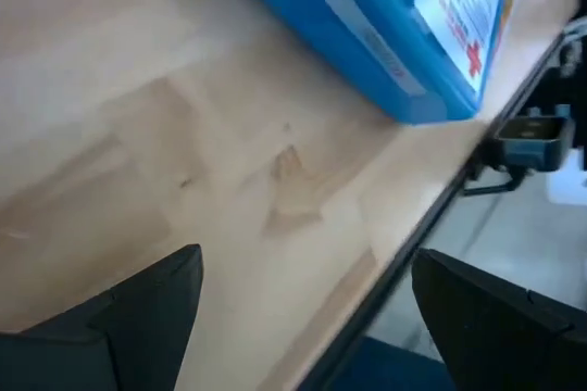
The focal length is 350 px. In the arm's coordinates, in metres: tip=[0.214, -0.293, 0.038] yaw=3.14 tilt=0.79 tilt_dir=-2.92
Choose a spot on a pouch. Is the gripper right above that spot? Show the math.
Pouch: pixel (403, 54)
Going straight down, the gripper lands at: (211, 228)
Offset right in the picture ≈ 0.077 m
Offset up in the picture ≈ 0.073 m
Picture right, in the arm's axes = (cos(yaw), sin(yaw)) = (cos(3.14), sin(3.14)) = (-1.000, 0.002)
Picture up, in the arm's axes = (-sin(yaw), cos(yaw)) = (-0.002, -1.000)
Move = offset right × picture right + offset up × picture up = 0.077 × (-1.000, 0.002) + 0.073 × (-0.002, -1.000) = (-0.077, -0.073) m
Target = tip + move = (0.214, -0.293) + (-0.077, -0.073) = (0.137, -0.366) m
Distance to move = √((-0.077)² + (-0.073)²) = 0.106 m
Lined up (within 0.02 m)? 0.106 ≥ 0.02, so no
